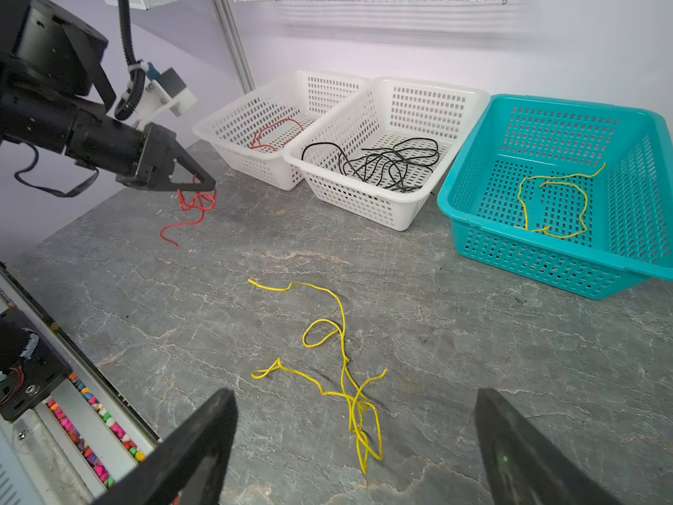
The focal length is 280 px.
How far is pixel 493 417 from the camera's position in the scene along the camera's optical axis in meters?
0.079

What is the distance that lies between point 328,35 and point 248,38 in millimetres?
290

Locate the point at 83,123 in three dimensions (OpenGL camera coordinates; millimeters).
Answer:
(-262, 127, -309)

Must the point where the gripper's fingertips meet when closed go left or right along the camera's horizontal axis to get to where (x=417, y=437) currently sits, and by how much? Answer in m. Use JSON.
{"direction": "right", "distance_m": 0.081}

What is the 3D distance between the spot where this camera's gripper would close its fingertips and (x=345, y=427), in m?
0.256

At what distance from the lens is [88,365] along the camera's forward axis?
41.9 centimetres

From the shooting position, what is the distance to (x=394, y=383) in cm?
33.4

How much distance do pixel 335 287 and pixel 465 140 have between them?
0.972 ft

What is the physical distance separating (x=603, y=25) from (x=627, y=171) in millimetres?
225

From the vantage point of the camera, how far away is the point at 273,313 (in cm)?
41.9

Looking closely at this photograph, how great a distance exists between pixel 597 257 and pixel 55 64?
0.549 meters

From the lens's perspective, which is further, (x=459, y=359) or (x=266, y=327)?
(x=266, y=327)

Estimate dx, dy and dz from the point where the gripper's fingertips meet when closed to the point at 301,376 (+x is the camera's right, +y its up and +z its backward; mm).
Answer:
(-47, -95, -261)

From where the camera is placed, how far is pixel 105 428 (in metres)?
0.363

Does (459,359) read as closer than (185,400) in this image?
Yes

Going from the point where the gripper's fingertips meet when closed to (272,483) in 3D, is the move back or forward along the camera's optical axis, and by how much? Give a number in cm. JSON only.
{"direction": "forward", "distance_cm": 20.1}

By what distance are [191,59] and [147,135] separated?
0.609 meters

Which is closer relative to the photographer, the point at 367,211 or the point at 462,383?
the point at 462,383

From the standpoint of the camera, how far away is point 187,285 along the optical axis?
479mm

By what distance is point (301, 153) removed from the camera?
507mm

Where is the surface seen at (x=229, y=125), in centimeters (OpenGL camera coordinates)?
(-24.3, 27.4, -65.7)

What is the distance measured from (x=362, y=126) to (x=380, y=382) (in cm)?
49.7

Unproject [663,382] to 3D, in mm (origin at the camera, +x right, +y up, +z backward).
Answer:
(354, -132, -287)

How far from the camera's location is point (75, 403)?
15.29 inches

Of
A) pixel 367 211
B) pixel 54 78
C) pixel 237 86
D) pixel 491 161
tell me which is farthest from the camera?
pixel 237 86

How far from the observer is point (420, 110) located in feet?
1.987

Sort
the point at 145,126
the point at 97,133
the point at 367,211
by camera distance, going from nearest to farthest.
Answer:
the point at 97,133, the point at 145,126, the point at 367,211
